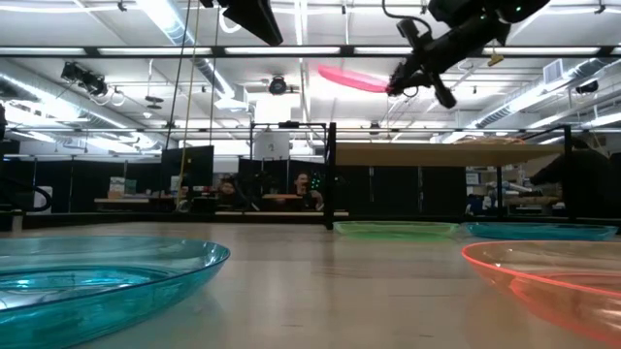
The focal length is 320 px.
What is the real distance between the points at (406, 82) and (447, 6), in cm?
15.4
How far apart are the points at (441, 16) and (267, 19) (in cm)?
36.3
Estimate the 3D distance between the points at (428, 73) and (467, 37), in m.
0.082
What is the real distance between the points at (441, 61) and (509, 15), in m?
0.128
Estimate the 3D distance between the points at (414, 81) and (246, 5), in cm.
32.5
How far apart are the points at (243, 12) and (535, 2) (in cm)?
46.4
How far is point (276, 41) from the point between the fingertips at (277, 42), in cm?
1.7
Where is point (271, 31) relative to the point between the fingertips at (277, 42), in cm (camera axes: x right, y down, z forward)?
-0.7, -0.4, -2.5
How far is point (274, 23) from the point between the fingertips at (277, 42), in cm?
2.9
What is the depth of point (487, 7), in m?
0.558
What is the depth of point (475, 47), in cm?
55.4
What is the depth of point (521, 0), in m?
0.498
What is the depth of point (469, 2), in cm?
55.6
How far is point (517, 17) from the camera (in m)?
0.537
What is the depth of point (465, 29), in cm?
54.4
